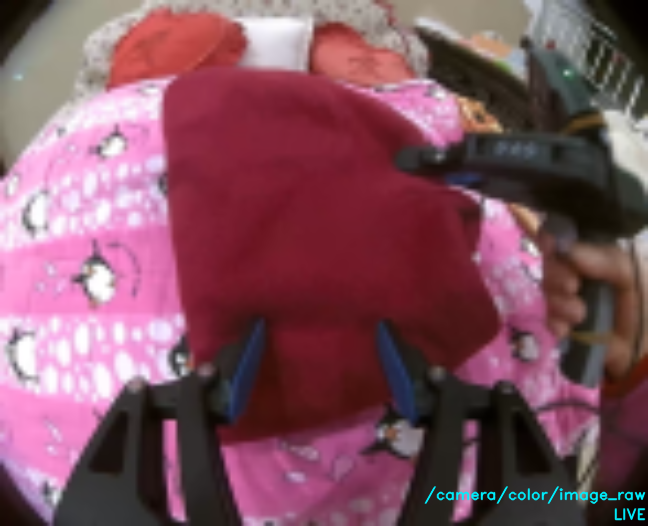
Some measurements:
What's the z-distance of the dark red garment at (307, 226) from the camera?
~13.5 centimeters
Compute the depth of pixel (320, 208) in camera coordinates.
~13.9 centimeters
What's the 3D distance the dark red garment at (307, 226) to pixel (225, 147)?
~7.2 centimeters
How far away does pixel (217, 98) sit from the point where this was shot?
~13.2 centimeters
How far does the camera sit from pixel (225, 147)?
~13.3 centimeters
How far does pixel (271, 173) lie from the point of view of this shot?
~13.6 centimeters
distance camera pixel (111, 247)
~14.9 centimeters
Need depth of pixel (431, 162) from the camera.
~14.4 centimeters
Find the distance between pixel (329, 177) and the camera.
~14.5 centimeters
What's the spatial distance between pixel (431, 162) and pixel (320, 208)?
~8.1 centimeters
